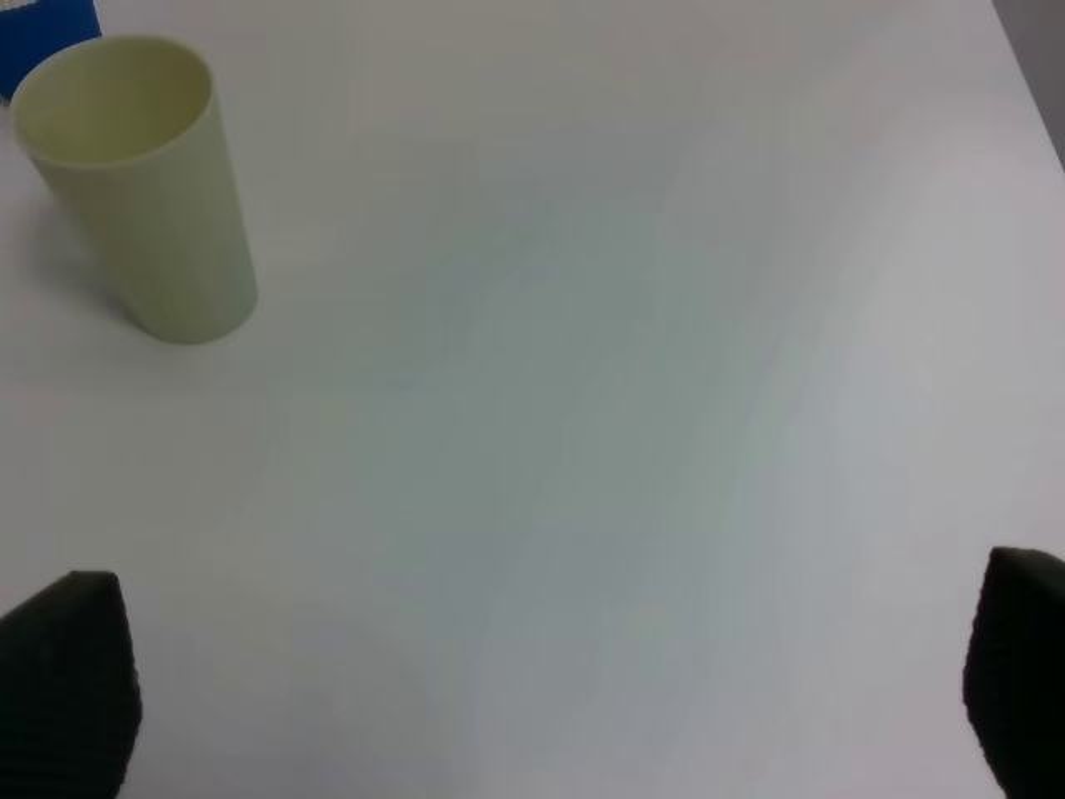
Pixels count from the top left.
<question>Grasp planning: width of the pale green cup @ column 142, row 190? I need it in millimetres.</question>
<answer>63 millimetres.</answer>
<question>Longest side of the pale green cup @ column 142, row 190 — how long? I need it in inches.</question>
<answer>5.1 inches.</answer>
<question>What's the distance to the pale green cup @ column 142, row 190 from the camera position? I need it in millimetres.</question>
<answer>364 millimetres.</answer>
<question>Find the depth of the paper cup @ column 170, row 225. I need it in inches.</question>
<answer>15.3 inches.</answer>
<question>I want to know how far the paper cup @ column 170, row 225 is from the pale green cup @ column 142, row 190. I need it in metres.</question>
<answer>0.026 metres.</answer>
